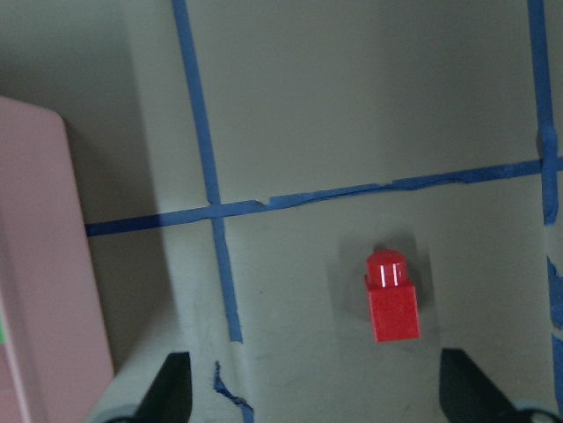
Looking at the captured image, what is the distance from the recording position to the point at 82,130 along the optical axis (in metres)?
0.302

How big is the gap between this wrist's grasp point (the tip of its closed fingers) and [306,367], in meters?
0.168

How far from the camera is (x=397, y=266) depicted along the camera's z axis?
27.4 cm

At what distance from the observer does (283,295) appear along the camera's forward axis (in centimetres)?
30.8

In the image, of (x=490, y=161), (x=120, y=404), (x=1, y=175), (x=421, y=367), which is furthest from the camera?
(x=120, y=404)

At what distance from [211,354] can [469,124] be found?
0.254 meters

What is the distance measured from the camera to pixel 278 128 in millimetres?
289

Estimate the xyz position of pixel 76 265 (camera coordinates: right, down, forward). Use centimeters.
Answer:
(-14.8, 3.9, 29.3)

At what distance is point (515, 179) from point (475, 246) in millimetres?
53

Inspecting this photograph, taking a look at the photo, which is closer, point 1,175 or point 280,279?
point 1,175

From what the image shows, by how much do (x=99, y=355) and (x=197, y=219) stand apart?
128 millimetres

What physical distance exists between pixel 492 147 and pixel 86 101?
0.947 ft

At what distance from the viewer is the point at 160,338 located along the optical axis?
1.060 feet

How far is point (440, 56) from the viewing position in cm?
27.2

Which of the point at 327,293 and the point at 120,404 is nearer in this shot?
the point at 327,293

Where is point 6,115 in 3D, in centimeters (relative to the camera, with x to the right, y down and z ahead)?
(-16.4, -5.7, 24.1)

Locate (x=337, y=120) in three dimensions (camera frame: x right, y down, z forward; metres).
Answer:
(0.038, -0.063, 0.285)

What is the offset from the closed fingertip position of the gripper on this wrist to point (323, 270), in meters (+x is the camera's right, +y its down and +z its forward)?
(0.018, -0.014, 0.142)

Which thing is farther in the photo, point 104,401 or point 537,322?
point 104,401

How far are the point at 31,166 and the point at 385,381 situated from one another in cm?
28.9

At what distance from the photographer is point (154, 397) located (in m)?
0.115

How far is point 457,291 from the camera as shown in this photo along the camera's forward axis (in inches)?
11.63

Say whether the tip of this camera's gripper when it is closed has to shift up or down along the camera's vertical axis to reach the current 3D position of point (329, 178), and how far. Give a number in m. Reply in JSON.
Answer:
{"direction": "up", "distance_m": 0.081}

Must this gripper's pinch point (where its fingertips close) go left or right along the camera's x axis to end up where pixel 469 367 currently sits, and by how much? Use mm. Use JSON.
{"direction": "right", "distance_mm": 47}

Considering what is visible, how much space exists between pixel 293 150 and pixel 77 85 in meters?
0.164

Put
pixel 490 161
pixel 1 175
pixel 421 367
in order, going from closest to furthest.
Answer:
pixel 1 175 → pixel 490 161 → pixel 421 367

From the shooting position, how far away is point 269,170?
0.966 ft
